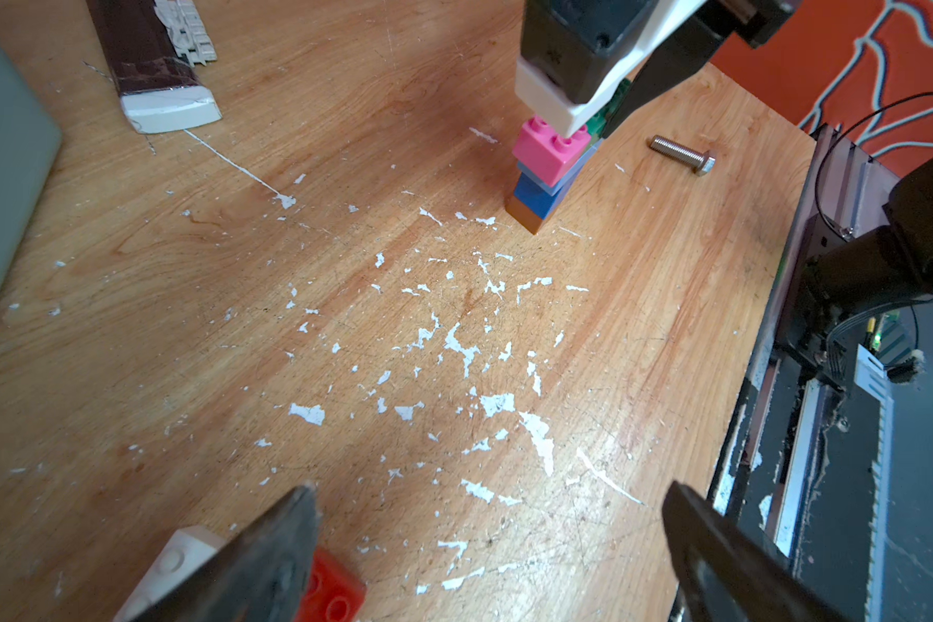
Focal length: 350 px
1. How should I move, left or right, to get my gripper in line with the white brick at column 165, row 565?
Left, I think.
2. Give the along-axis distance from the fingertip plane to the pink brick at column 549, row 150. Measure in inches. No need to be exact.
The pink brick at column 549, row 150 is 6 inches ahead.
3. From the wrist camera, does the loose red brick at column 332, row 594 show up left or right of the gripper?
From what I can see, left.
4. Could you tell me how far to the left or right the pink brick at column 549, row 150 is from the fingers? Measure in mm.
38 millimetres right or so.
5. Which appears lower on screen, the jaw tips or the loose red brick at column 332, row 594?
In the frame, the loose red brick at column 332, row 594 appears lower than the jaw tips.
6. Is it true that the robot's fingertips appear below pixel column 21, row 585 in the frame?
No.
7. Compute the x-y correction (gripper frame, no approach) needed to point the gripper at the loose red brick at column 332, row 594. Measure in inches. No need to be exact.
Shift 3 inches left and 4 inches down.
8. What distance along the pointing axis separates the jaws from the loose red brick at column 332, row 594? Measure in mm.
22 millimetres or so.
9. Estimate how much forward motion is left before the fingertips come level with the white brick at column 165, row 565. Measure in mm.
Around 22 millimetres to go.
